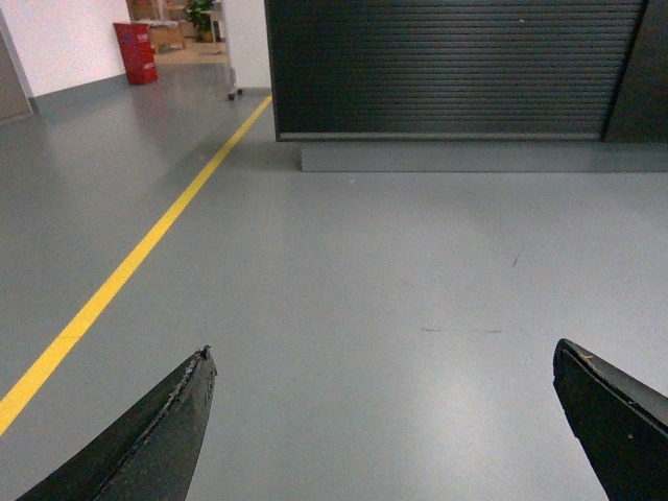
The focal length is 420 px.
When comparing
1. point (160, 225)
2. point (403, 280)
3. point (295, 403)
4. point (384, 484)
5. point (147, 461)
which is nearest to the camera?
point (147, 461)

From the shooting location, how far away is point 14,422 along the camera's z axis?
759 millimetres

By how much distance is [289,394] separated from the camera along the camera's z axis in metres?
0.811

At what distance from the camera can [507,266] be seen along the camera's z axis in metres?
1.203

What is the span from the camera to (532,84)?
1.598 metres

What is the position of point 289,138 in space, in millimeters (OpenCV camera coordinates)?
(-223, -488, 1701)

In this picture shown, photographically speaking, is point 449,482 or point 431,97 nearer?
point 449,482

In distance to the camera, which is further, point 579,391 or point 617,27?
point 617,27

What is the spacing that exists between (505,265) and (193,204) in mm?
1109

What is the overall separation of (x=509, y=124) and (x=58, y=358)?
167.5cm

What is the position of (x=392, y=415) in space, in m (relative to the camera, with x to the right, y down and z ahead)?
(0.090, 0.292, 0.770)

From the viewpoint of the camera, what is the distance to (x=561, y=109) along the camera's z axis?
5.391 feet

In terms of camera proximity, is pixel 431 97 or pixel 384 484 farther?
pixel 431 97

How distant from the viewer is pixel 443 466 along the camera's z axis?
0.684m

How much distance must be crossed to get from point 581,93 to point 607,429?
1887 mm

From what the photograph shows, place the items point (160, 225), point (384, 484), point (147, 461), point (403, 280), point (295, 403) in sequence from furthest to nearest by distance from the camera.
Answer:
point (160, 225) → point (403, 280) → point (295, 403) → point (384, 484) → point (147, 461)

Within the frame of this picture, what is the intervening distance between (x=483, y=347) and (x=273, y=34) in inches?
51.39

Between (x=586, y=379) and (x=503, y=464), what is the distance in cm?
71.0

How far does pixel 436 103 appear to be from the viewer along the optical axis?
1.633 metres

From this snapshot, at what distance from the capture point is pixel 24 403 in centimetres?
79.5

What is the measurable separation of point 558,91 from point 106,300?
1712 millimetres

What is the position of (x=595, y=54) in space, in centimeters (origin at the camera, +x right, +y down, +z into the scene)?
(93.6, -76.0, 155.0)

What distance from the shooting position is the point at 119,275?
1143 millimetres
